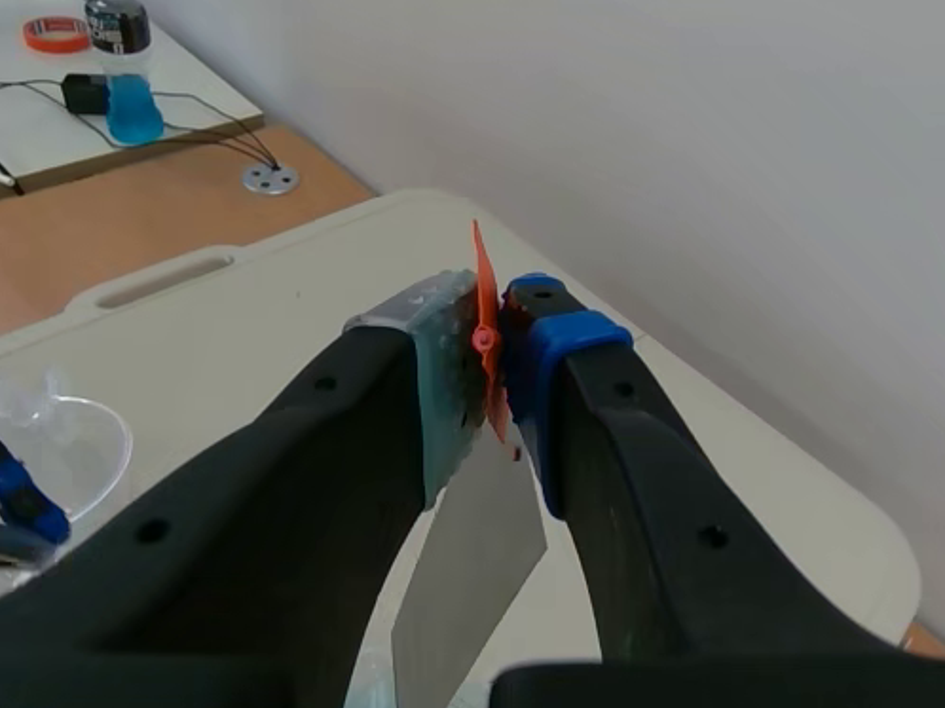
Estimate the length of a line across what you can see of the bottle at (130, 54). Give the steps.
Actual size ≈ 6.8 cm
Opposite edges: (98, 61), (151, 51)
Size in pixels = √((151 − 98)² + (61 − 51)²) = 54 px
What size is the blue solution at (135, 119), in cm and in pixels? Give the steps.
Actual size ≈ 9.4 cm
Opposite edges: (135, 74), (135, 145)
Size in pixels = 145 − 74 = 71 px
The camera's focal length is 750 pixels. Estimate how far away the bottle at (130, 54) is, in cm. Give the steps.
Distance = focal length × actual size ÷ size in pixels = 750 × 6.8 ÷ 54 = 94.4 cm
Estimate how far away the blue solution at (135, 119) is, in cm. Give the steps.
Distance = focal length × actual size ÷ size in pixels = 750 × 9.4 ÷ 71 = 99.3 cm
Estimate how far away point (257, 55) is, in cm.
111.8
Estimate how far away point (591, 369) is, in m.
0.10
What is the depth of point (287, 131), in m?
1.12
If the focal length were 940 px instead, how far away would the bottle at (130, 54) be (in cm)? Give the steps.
Distance = focal length × actual size ÷ size in pixels = 940 × 6.8 ÷ 54 = 118.4 cm
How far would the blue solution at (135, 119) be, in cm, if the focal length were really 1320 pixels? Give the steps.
Distance = focal length × actual size ÷ size in pixels = 1320 × 9.4 ÷ 71 = 174.8 cm
